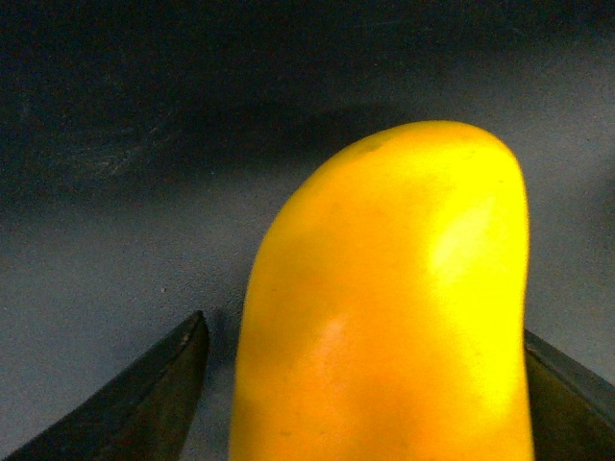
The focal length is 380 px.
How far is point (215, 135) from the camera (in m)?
0.111
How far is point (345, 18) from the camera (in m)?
0.113
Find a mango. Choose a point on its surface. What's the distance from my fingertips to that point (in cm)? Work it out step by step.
Where the fingertips would meet: at (337, 321), depth ≈ 10.0 cm
Mango: at (384, 307), depth ≈ 6.7 cm
Forward = object depth − fingertip depth = 6.7 − 10.0 = -3.3 cm
Right of the fingertips ≈ 0.6 cm
Down from the fingertips ≈ -1.0 cm
Straight-line distance = √(forward² + right² + down²) = √((-3.3)² + 0.6² + (-1.0)²) = 3.5 cm
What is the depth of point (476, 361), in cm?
6.8
